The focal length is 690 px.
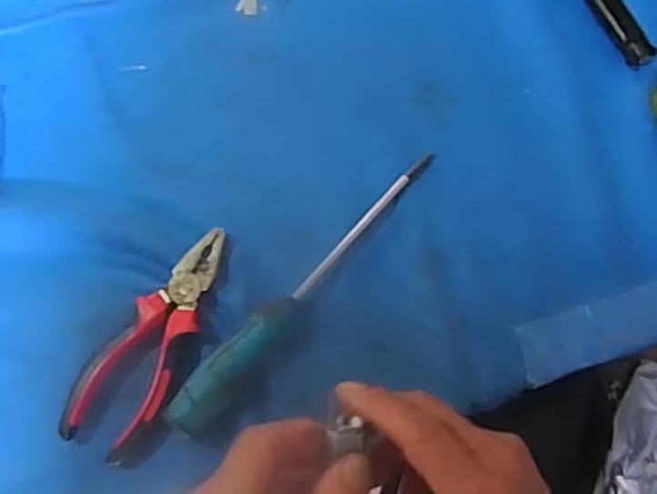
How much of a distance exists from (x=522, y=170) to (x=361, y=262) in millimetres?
133

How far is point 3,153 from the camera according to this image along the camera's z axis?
0.496m

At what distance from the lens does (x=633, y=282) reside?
18.32 inches

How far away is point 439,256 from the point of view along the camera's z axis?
0.471 metres

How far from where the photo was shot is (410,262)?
0.468 metres

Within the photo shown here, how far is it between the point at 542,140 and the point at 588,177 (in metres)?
0.041

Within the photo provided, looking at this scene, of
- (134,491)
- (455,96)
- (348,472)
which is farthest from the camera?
(455,96)

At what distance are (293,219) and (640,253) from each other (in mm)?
239

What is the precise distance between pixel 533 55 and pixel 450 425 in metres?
0.298

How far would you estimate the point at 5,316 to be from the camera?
465 millimetres

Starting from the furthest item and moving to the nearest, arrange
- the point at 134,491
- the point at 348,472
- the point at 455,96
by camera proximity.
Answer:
the point at 455,96 → the point at 134,491 → the point at 348,472

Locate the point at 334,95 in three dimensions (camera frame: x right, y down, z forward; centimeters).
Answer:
(0.4, -11.1, 50.4)

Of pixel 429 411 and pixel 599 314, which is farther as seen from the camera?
pixel 599 314

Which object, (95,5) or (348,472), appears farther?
(95,5)

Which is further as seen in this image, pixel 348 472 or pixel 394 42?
pixel 394 42

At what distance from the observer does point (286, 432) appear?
342 mm

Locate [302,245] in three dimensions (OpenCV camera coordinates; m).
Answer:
(-0.018, -0.001, 0.472)

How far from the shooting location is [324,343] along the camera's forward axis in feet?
1.465

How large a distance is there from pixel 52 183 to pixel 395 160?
0.805 feet

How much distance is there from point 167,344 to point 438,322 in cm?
17.7

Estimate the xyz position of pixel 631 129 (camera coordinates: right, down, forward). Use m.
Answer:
(0.215, -0.083, 0.487)

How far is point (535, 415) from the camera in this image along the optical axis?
46.3cm

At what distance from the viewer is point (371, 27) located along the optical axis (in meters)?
0.516
